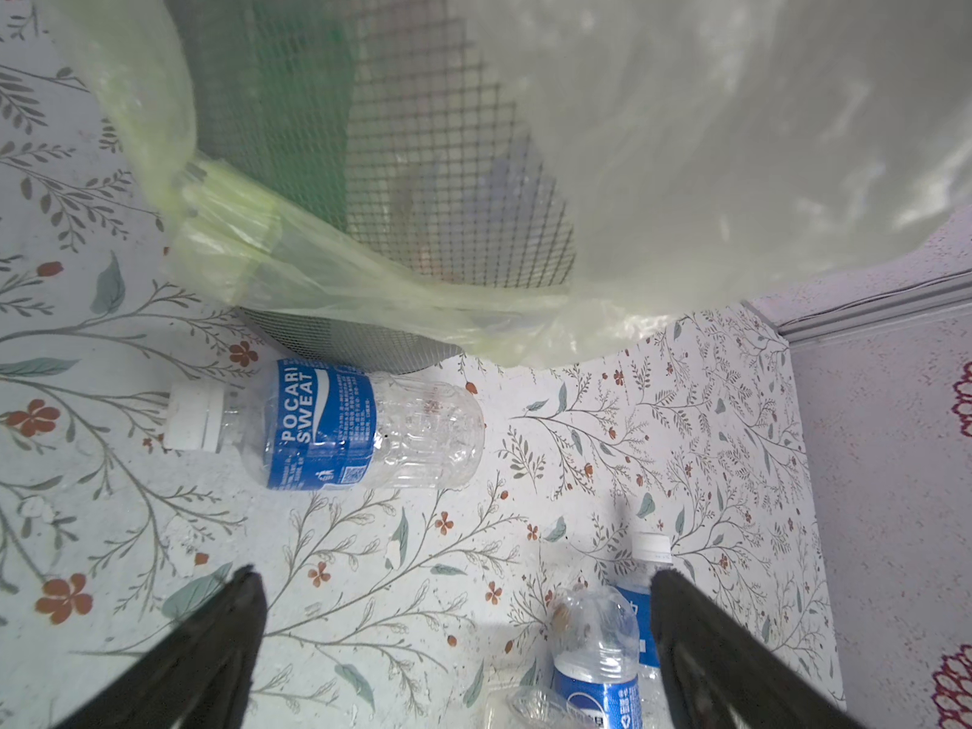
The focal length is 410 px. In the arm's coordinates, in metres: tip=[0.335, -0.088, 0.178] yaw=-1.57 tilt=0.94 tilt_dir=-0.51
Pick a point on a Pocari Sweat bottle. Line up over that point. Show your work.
Pocari Sweat bottle: pixel (649, 545)
Spot straight below the gripper: (301, 538)
Error right in the image ≈ 0.265 m
Error up in the image ≈ -0.015 m
Image right, in the arm's axes = (cos(yaw), sin(yaw)) = (cos(-1.57), sin(-1.57)) = (0.001, -1.000)
Image up, in the arm's axes = (-sin(yaw), cos(yaw)) = (1.000, 0.001)
Move = error right × image right + error up × image up = 0.265 × (0.001, -1.000) + (-0.015) × (1.000, 0.001) = (-0.015, -0.265) m
Goal = tip + move = (0.335, -0.088) + (-0.015, -0.265) = (0.320, -0.353) m
Distance to move = √((-0.015)² + (-0.265)²) = 0.265 m
Lined up to begin with (within 0.02 m)? 0.265 ≥ 0.02, so no
